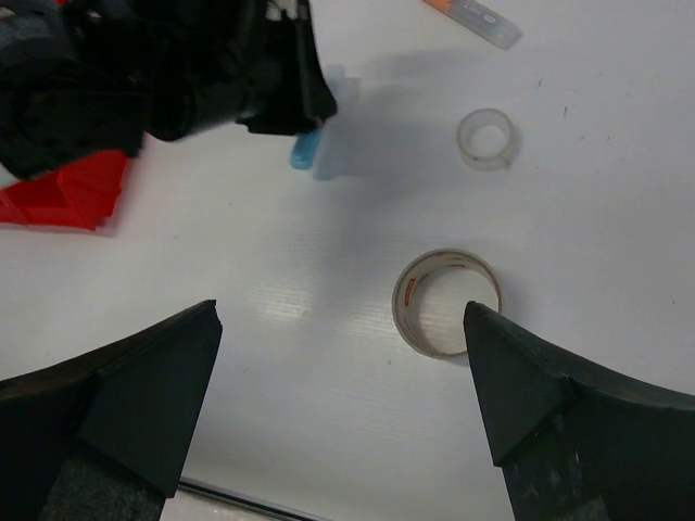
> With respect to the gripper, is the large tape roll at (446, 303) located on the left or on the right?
Right
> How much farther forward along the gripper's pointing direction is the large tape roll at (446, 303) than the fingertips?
124 millimeters
